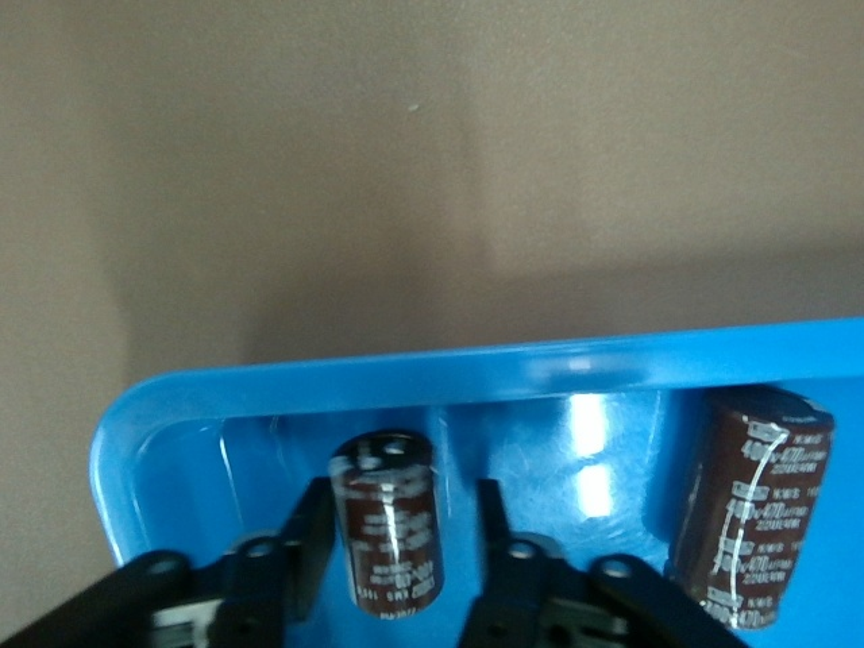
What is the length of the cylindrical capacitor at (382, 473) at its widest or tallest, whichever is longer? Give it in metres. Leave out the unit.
0.056
